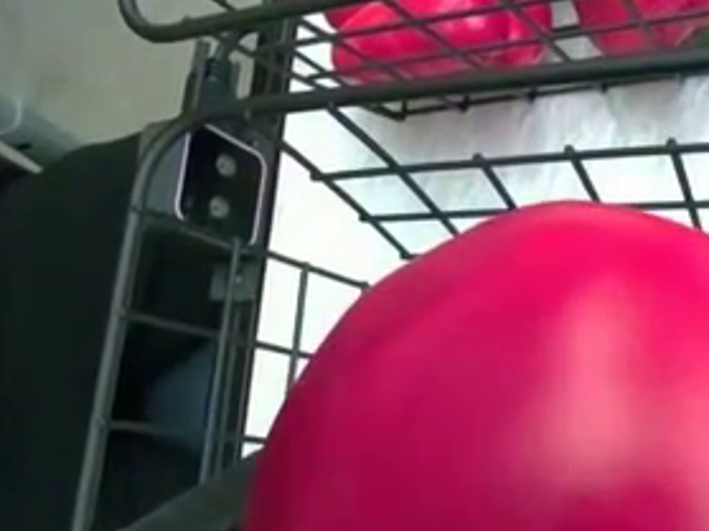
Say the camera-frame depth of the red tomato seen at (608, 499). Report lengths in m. About 0.057 m.
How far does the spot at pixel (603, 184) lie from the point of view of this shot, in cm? 30.0 cm.
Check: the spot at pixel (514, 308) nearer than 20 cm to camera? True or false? True.
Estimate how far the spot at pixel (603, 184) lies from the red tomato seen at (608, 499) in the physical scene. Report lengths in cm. approx 25.9 cm
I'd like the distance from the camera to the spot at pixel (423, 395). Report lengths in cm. That's 6.6 cm.
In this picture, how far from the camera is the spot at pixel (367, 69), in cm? Maybe 30.2 cm.
